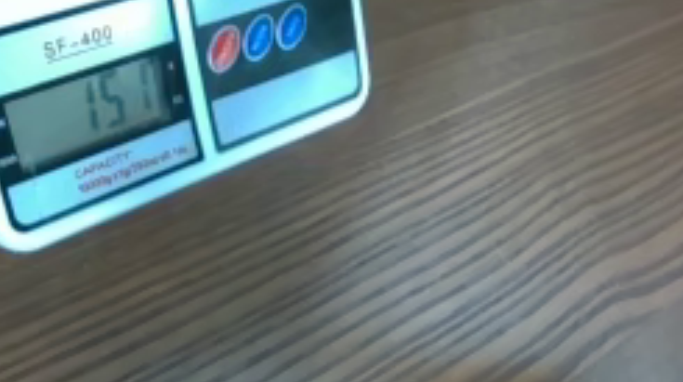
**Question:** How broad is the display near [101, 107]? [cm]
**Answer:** 2.0 centimeters

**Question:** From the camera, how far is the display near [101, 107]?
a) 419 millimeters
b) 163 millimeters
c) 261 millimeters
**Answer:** c)

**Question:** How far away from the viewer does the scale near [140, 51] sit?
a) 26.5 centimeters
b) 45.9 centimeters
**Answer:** a)

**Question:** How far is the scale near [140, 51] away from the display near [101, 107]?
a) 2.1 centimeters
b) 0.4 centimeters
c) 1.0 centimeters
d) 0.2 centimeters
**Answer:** a)

